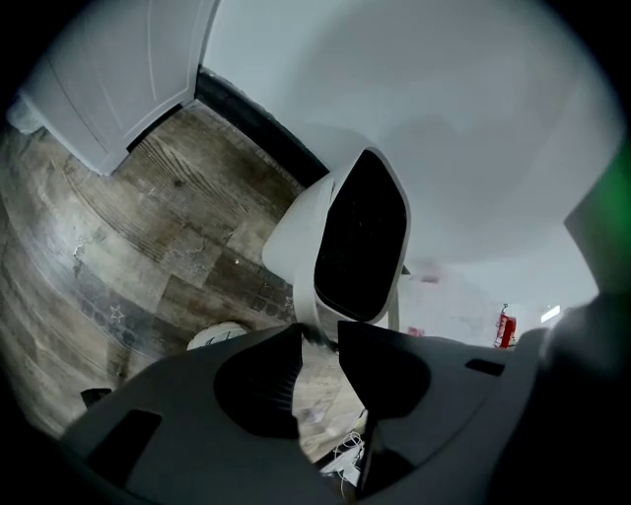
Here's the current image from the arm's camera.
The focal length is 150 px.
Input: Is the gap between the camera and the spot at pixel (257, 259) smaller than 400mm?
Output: yes
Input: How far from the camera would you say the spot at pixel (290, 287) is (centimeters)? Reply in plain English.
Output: From where the picture was taken, the spot at pixel (290, 287) is about 37.5cm away.
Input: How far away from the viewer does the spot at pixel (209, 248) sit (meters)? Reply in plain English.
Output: Measured from the camera, the spot at pixel (209, 248) is 0.263m away.
